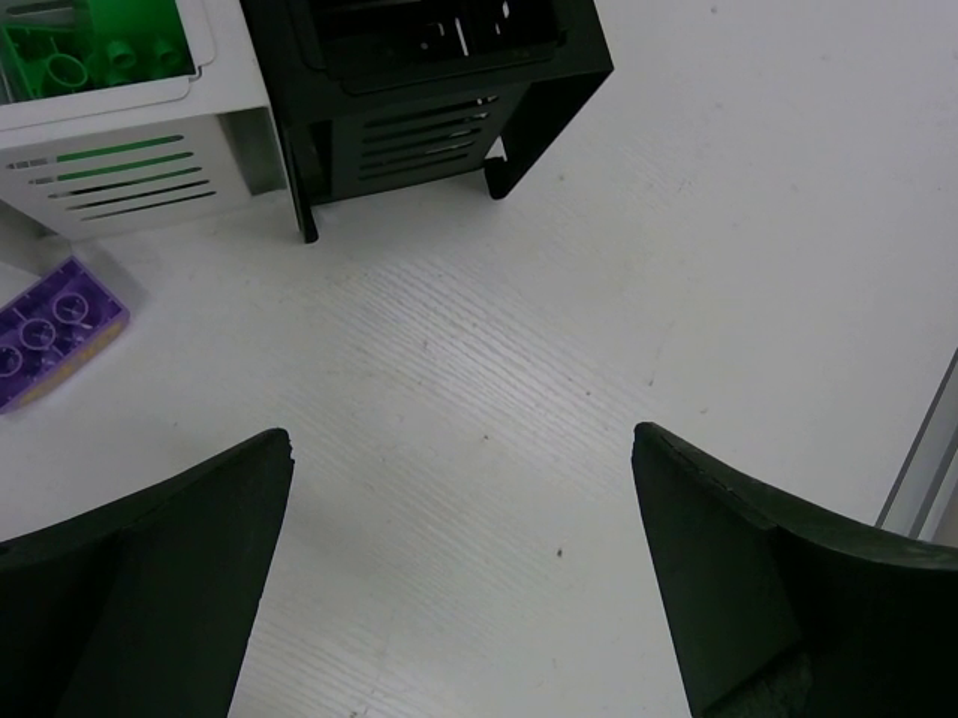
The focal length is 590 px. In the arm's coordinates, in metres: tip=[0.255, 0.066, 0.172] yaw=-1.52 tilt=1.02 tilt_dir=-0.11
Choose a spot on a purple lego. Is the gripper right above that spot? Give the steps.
Purple lego: pixel (62, 322)
Spot straight below the gripper: (396, 438)
Error right in the image ≈ -0.143 m
Error up in the image ≈ 0.048 m
Image right, in the arm's axes = (cos(yaw), sin(yaw)) = (cos(-1.52), sin(-1.52)) = (0.051, -0.999)
Image up, in the arm's axes = (-sin(yaw), cos(yaw)) = (0.999, 0.051)
Move = error right · image right + error up · image up = -0.143 · (0.051, -0.999) + 0.048 · (0.999, 0.051) = (0.041, 0.145) m
Goal = tip + move = (0.255, 0.066) + (0.041, 0.145) = (0.296, 0.211) m
Distance to move = √(0.041² + 0.145²) = 0.151 m
Lined up (within 0.02 m)? 0.151 ≥ 0.02, so no
